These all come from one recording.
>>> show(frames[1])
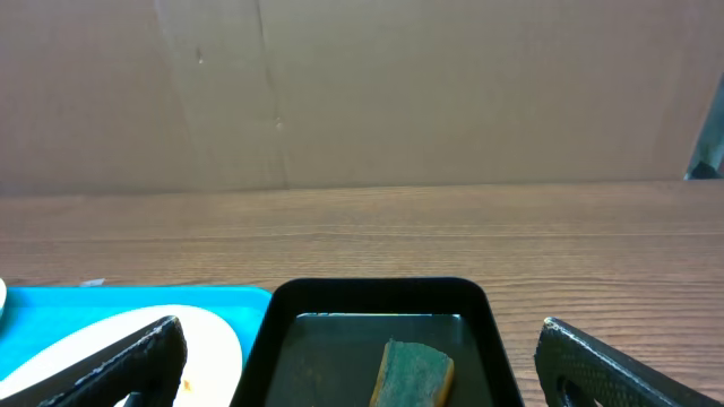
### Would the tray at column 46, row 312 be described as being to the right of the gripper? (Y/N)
N.

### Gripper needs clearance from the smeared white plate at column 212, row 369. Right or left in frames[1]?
Right.

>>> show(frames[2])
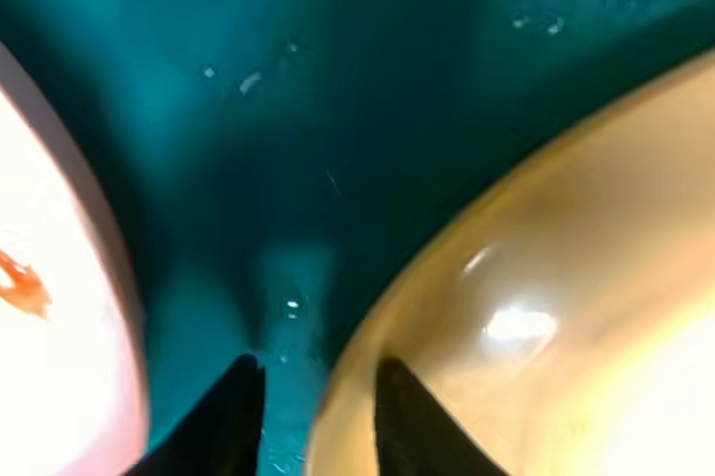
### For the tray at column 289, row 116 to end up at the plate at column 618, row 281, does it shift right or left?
Right.

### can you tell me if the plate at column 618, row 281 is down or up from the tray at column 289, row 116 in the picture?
Down.

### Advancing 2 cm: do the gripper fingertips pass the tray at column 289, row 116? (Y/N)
Y.

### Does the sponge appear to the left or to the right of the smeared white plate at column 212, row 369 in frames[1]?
Right.

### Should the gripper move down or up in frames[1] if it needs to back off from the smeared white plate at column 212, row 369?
Up.

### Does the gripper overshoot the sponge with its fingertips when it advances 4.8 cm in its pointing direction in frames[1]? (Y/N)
N.

